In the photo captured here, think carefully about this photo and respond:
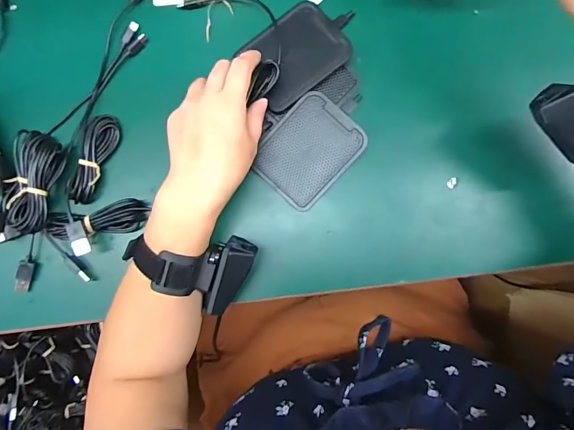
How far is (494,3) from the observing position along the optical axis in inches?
15.44

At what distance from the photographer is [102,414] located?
325mm

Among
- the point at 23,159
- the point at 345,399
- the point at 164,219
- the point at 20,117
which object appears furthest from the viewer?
the point at 20,117

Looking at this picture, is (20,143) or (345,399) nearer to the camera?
(345,399)

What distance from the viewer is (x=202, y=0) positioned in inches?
15.44

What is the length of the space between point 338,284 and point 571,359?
0.215 metres

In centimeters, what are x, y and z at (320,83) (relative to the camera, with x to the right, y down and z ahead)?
(3.2, -13.0, 39.0)

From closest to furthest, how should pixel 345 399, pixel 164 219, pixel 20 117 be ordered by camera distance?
pixel 345 399
pixel 164 219
pixel 20 117

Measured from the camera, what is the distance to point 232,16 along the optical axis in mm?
393

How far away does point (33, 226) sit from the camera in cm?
35.8

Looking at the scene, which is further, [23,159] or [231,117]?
[23,159]

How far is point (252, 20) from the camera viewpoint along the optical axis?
0.396 metres

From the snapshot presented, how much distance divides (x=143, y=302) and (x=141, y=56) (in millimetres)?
245

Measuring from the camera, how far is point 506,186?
41.0cm

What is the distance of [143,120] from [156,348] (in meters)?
0.223

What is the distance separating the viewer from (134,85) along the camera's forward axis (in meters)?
0.392

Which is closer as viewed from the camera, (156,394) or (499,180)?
(156,394)

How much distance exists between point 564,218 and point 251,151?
0.319m

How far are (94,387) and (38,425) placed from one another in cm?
30.3

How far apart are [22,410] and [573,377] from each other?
629mm

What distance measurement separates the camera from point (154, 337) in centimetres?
32.9

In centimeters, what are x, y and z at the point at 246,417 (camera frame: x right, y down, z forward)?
(-3.1, 15.2, 29.4)

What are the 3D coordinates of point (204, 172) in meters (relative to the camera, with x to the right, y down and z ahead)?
(-0.064, -0.033, 0.303)
